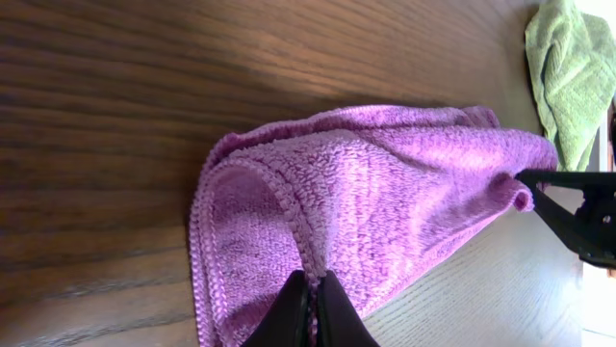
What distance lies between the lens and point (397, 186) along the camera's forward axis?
168 millimetres

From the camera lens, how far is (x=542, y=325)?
480mm

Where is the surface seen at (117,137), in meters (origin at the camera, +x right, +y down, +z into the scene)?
(-0.063, -0.012, 0.101)

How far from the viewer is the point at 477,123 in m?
0.27

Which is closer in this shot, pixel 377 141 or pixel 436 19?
pixel 377 141

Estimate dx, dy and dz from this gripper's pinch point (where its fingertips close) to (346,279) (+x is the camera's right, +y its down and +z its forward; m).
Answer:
(0.018, 0.015, 0.052)

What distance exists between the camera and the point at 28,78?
0.09 m

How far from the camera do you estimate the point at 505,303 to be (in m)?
0.36

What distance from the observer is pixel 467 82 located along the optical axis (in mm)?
278

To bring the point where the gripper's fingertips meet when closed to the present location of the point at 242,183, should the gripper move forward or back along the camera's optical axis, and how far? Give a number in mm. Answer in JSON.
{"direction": "forward", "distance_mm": 23}

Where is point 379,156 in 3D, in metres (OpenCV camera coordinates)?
(0.034, -0.009, 0.156)

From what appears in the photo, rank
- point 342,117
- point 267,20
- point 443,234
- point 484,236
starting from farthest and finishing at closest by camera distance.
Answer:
point 484,236 > point 443,234 > point 342,117 > point 267,20

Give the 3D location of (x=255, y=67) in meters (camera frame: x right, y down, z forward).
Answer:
(-0.024, -0.046, 0.135)

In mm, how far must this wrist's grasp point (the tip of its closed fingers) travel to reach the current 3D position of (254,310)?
39

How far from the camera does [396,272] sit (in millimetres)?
174

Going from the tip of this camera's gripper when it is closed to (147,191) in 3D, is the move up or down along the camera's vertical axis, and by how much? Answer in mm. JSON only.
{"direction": "up", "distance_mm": 28}

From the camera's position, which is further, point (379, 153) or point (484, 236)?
point (484, 236)

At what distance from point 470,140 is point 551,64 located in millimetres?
293

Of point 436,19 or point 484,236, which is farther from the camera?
point 484,236

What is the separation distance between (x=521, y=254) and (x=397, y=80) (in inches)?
12.95

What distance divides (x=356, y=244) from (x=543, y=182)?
0.20m

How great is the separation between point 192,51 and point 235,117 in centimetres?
2.9

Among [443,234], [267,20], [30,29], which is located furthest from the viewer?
[443,234]

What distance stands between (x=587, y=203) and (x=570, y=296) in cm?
54.0

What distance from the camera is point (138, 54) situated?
0.10 meters

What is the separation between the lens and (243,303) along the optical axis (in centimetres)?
12.1

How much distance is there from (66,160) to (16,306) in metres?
0.04
